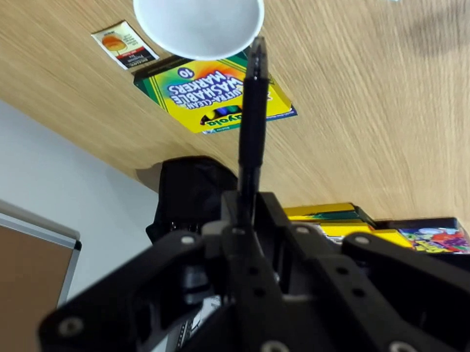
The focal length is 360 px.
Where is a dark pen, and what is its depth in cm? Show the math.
Location: (256, 75)
Edges: (240, 130), (265, 132)
Size in the image = √((265 - 240)² + (132 - 130)²) = 25 px
True size ≈ 1.1 cm
Depth = focal length · true size / size in the image = 360 · 1.1 / 25 = 15.8 cm
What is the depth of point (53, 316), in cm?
8.8
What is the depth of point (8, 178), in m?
0.64
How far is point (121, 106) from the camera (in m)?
0.56
